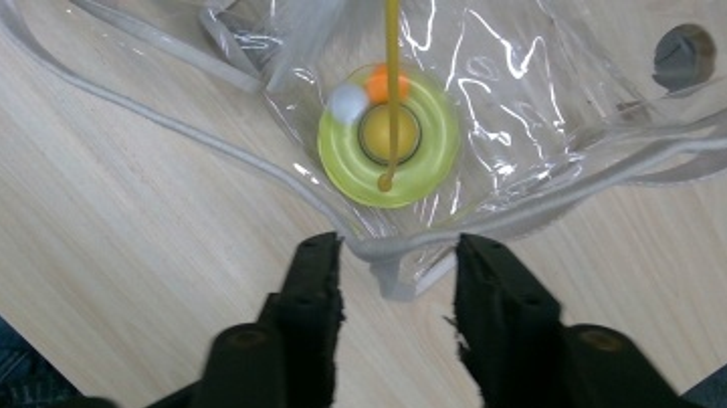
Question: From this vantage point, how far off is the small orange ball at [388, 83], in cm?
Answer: 26.3 cm

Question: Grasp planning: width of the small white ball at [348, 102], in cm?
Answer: 2.3 cm

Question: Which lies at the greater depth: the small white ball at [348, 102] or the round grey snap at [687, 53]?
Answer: the round grey snap

